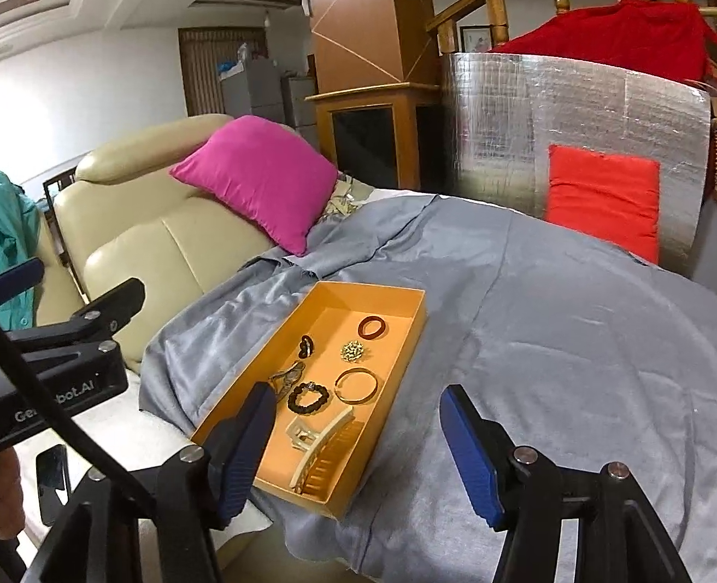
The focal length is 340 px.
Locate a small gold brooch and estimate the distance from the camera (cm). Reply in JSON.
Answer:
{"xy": [352, 351], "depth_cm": 52.4}

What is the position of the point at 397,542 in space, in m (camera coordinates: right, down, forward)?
(0.044, 0.275, 0.294)

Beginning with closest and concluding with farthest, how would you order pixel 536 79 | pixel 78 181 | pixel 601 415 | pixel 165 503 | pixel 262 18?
1. pixel 165 503
2. pixel 601 415
3. pixel 78 181
4. pixel 536 79
5. pixel 262 18

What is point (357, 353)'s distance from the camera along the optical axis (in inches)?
20.48

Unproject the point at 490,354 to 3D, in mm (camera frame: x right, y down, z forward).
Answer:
(210, 99, 501)

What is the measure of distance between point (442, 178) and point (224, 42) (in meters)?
4.51

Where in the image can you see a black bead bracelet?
(309, 398)

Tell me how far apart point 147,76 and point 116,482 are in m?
4.69

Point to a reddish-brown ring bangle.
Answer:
(372,327)

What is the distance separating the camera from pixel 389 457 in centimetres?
36.7

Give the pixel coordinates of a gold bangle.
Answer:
(358, 385)

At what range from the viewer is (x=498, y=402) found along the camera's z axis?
1.346ft

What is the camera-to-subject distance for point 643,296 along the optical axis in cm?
55.5

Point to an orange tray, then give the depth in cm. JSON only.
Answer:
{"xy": [407, 347], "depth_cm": 46.3}

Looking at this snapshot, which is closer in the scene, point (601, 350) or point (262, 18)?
point (601, 350)

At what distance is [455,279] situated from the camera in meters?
0.70

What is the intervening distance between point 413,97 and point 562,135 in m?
0.53

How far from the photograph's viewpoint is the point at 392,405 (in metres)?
0.42

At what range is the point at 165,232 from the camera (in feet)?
2.27

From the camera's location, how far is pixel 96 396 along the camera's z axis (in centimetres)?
9.0

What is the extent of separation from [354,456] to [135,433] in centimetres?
37.4

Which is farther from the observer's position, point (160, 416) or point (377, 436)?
point (160, 416)
